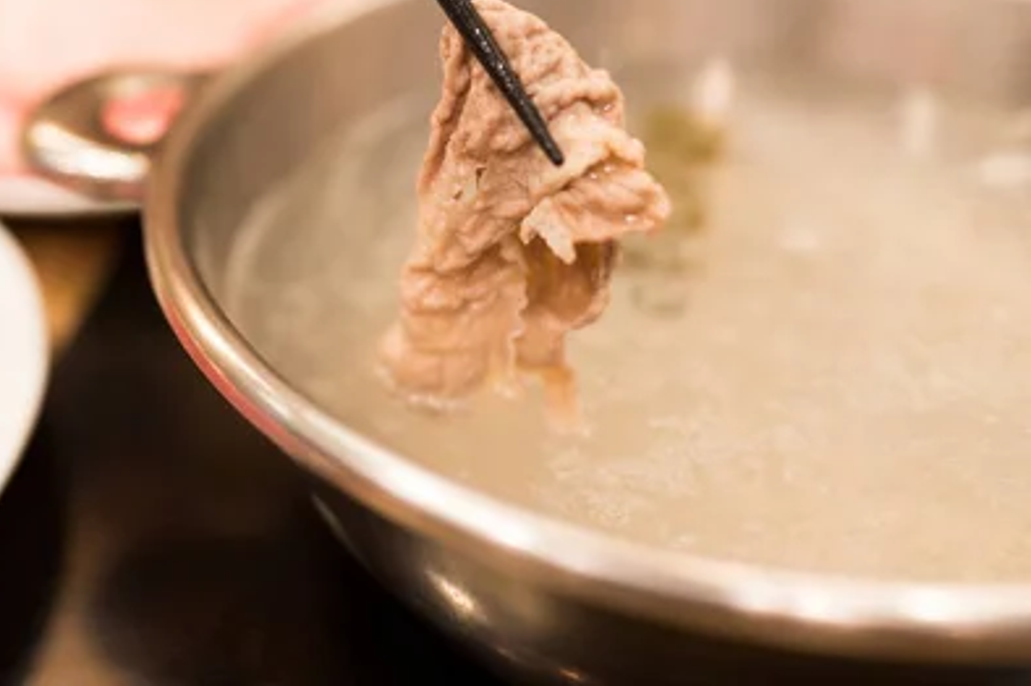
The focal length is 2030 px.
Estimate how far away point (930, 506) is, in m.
0.463
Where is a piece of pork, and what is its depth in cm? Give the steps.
Pixel: (514, 218)
Opposite edges: (461, 396), (561, 40)
Span in the image = √((561 − 461)² + (396 − 40)²) = 370 px
Actual span ≈ 8.6 cm
Distance = focal length × actual span ÷ span in the image = 2030 × 8.6 ÷ 370 = 47.2 cm
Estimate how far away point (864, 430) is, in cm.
48.3
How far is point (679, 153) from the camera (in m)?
0.580
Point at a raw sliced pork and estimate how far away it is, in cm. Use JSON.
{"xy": [87, 6], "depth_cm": 69.7}
